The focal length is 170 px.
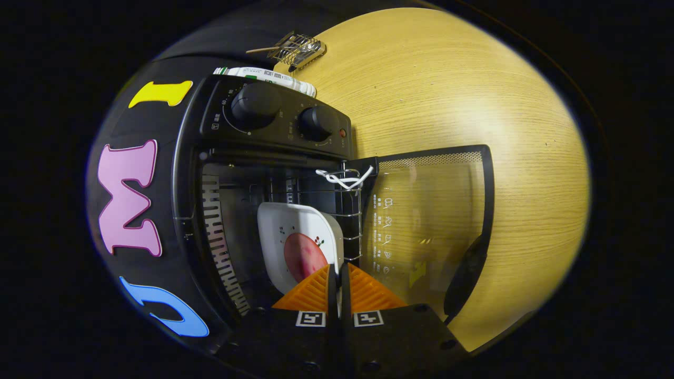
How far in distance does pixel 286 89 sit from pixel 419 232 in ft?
0.692

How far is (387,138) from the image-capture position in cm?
20.4

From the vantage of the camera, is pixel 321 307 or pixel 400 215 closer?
pixel 321 307

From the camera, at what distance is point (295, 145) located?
0.132m

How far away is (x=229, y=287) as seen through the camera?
141mm

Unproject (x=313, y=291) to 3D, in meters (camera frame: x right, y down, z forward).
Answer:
(-0.019, 0.073, 0.097)

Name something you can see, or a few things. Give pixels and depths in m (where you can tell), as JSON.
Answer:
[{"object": "small wire basket", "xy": [297, 48]}, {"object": "white plate", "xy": [285, 226], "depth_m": 0.198}, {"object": "white box", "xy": [268, 77], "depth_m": 0.187}, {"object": "white cord", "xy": [344, 182]}, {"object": "wire rack", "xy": [350, 210]}, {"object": "black toaster oven", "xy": [274, 113], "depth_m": 0.100}]

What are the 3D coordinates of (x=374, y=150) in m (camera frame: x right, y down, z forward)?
(0.042, -0.069, 0.218)

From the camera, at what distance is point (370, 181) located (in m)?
0.169

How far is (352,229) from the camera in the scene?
0.178 meters

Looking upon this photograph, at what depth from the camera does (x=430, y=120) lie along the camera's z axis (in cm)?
16.7

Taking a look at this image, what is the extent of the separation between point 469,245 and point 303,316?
176mm

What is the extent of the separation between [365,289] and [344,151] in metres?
0.157

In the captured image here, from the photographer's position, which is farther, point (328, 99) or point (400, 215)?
point (328, 99)

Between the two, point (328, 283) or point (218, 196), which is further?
point (218, 196)

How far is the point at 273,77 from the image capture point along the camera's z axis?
0.193 metres

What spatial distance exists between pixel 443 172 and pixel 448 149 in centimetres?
4.6

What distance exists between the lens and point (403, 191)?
0.605ft
